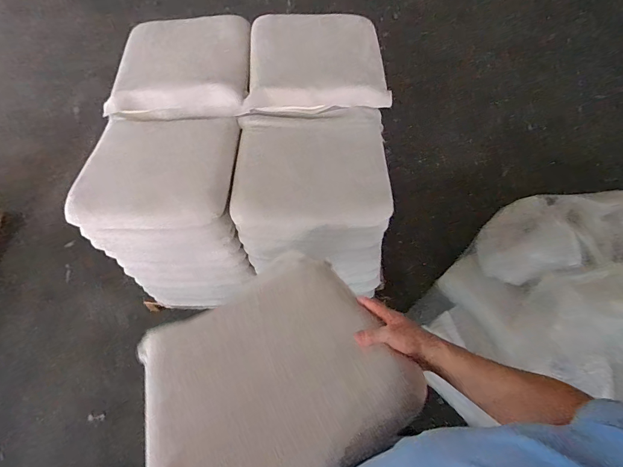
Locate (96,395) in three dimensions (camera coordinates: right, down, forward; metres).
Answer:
(-0.872, 0.655, 1.438)

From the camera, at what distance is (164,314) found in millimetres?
1655

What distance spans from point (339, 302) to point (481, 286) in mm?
924

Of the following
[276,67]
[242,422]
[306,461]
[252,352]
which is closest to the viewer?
[306,461]

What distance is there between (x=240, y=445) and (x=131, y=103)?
109.5cm

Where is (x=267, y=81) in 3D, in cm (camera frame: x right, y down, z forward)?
(-13.7, -47.8, 111.6)

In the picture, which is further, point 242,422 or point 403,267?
point 403,267

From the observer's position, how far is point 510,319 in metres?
1.31

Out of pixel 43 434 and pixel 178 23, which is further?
pixel 43 434

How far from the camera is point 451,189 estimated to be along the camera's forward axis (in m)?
1.56

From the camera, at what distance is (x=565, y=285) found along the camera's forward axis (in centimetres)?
119.6

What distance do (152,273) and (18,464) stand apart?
97.9 cm

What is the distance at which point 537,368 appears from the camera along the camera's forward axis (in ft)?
3.51

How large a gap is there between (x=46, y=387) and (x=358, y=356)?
1574 mm

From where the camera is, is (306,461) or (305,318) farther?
(305,318)

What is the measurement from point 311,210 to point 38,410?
1.47 m

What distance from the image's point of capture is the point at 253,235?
1.00 metres

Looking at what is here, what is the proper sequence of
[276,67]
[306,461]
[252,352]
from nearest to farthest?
[306,461]
[252,352]
[276,67]

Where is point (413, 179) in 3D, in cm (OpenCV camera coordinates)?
(45.9, -24.2, 159.6)

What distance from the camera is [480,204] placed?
1.48 meters

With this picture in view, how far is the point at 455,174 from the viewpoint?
1.56 meters

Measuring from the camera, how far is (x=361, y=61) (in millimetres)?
1168

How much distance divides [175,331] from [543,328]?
103.6 centimetres
